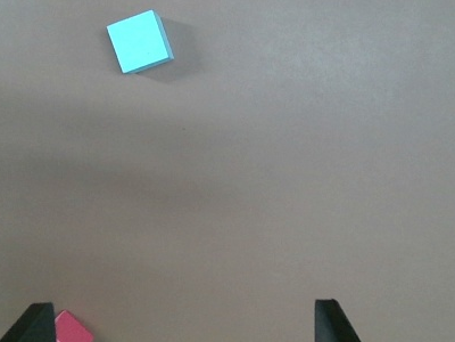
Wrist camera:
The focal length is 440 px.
> Nudging the pink cube at (74, 340) so it sits nearer the image's vertical centre line means moving it which way, left or right?
A: left
B: right
B
> Reading the photo left to right like a line of English text, do you come to the blue block at (138, 38) before or after the photo's centre?
A: after
B: before
B
